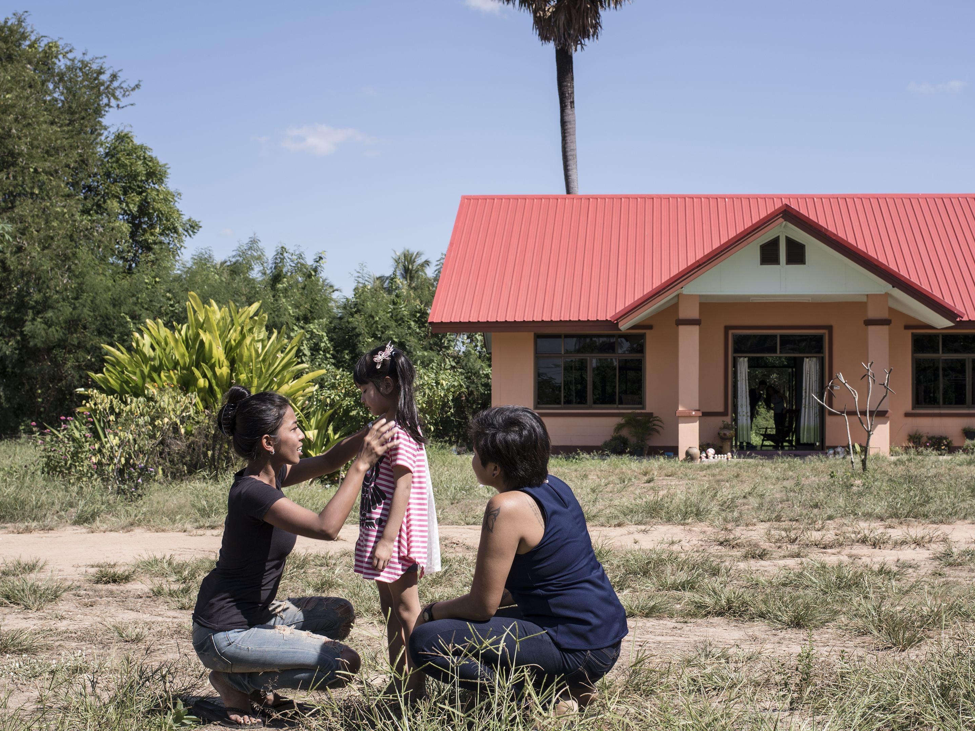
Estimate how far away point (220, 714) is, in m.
3.785
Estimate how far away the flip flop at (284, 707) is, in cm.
388.9
